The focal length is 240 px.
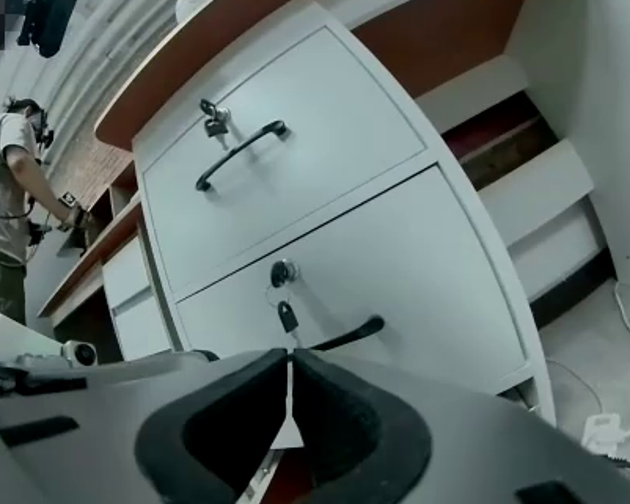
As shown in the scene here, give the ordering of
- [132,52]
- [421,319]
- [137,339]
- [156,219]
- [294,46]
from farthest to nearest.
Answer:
[132,52], [137,339], [156,219], [294,46], [421,319]

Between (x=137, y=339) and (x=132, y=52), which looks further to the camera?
(x=132, y=52)

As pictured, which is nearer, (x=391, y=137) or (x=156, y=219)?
(x=391, y=137)

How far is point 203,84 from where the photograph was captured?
0.776 feet

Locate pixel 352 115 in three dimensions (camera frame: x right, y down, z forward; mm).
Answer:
(35, -117, 186)

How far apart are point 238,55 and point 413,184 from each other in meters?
0.252

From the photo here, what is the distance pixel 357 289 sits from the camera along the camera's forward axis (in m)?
0.189

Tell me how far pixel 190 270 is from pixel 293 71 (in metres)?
0.240

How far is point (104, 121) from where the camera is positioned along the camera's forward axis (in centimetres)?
22.5

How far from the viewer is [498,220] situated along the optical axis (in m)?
0.489

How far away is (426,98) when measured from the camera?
0.531 metres

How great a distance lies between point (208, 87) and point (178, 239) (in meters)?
0.193

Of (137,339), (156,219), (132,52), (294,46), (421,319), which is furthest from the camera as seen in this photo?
(132,52)

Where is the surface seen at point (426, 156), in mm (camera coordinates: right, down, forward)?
(88, -73, 169)

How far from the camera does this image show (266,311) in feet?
0.698

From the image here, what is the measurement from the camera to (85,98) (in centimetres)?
123.4

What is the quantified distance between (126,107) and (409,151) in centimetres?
35.4

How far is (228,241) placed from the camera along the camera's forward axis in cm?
22.5

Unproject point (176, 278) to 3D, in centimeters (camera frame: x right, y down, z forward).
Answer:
(-16.0, 3.3, 24.8)

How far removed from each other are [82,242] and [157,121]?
126.8 cm

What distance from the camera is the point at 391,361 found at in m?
0.181

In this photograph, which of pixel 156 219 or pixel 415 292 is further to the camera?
pixel 156 219

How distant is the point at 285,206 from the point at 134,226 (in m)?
0.477
